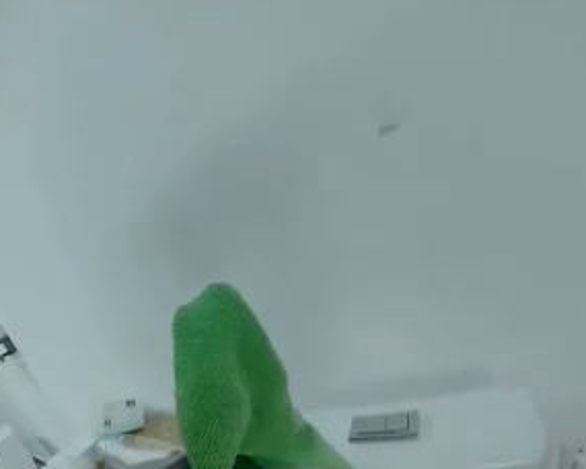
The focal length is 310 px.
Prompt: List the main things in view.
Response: green cloth, white toilet tank, flush button, pale wall

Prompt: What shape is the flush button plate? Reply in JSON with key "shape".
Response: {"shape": "rectangular"}

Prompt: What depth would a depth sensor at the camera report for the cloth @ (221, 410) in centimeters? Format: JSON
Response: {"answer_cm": 8.7}

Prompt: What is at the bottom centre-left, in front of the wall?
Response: a green cloth

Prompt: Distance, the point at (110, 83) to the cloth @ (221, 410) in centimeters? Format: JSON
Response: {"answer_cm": 66.2}

